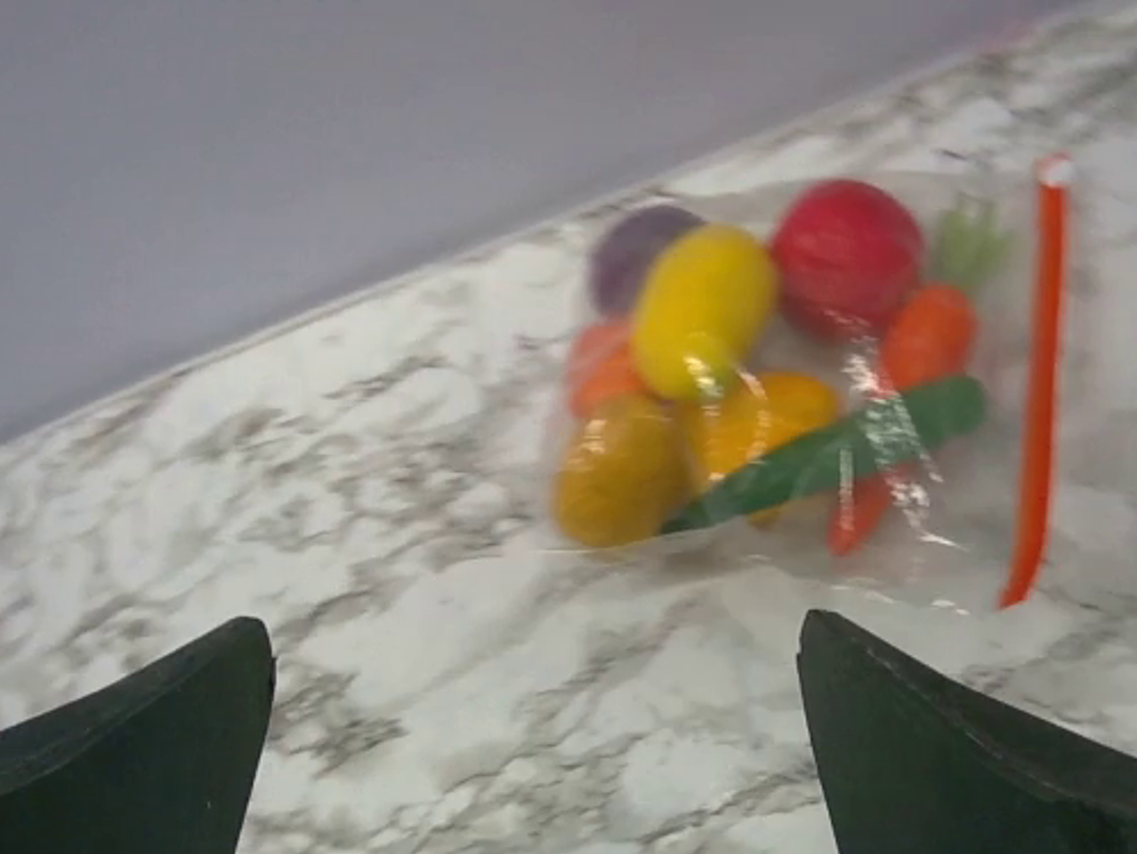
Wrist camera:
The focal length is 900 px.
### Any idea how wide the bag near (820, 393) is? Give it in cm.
approx. 23.3 cm

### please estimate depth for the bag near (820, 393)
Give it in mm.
approx. 409 mm

